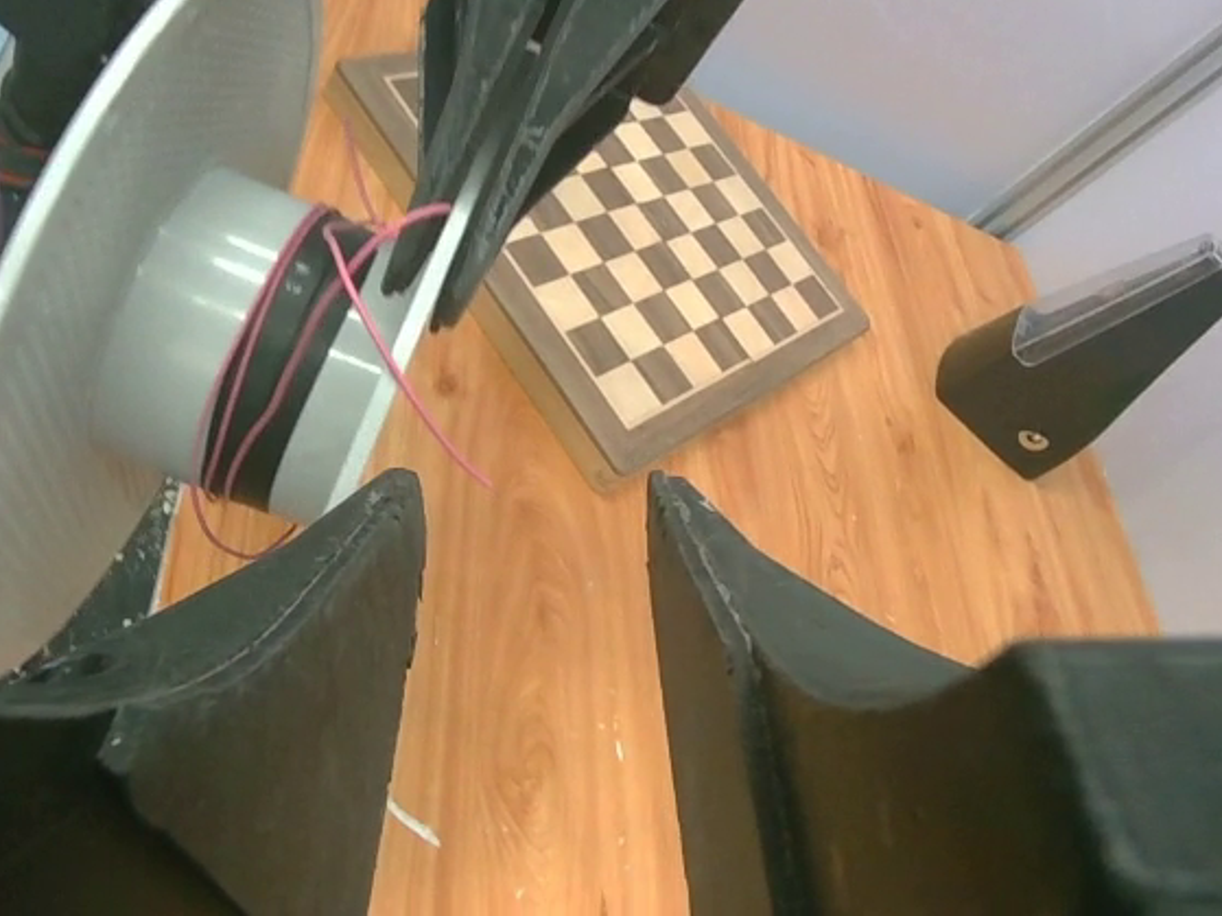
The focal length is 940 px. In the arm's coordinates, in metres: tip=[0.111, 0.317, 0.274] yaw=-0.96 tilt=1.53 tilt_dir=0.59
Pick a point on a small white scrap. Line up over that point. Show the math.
Small white scrap: pixel (416, 827)
Spot straight below the gripper: (186, 820)
Gap right in the image ≈ 0.087 m
Gap up in the image ≈ 0.007 m
Image right, in the arm's axes = (cos(yaw), sin(yaw)) = (cos(-0.96), sin(-0.96)) = (0.574, -0.819)
Image up, in the arm's axes = (-sin(yaw), cos(yaw)) = (0.819, 0.574)
Move = gap right × image right + gap up × image up = 0.087 × (0.574, -0.819) + 0.007 × (0.819, 0.574) = (0.056, -0.067) m
New position = tip + move = (0.111, 0.317) + (0.056, -0.067) = (0.167, 0.250) m
Distance to move = √(0.056² + (-0.067)²) = 0.087 m
Lined up before moving (within 0.02 m)? 0.087 ≥ 0.02, so no
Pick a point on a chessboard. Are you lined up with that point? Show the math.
Chessboard: pixel (661, 304)
Spot straight below the gripper: (186, 820)
Gap right in the image ≈ 0.196 m
Gap up in the image ≈ 0.305 m
Image right, in the arm's axes = (cos(yaw), sin(yaw)) = (cos(-0.96), sin(-0.96)) = (0.574, -0.819)
Image up, in the arm's axes = (-sin(yaw), cos(yaw)) = (0.819, 0.574)
Move = gap right × image right + gap up × image up = 0.196 × (0.574, -0.819) + 0.305 × (0.819, 0.574) = (0.362, 0.015) m
New position = tip + move = (0.111, 0.317) + (0.362, 0.015) = (0.473, 0.332) m
Distance to move = √(0.362² + 0.015²) = 0.362 m
Lined up (within 0.02 m)? 0.362 ≥ 0.02, so no
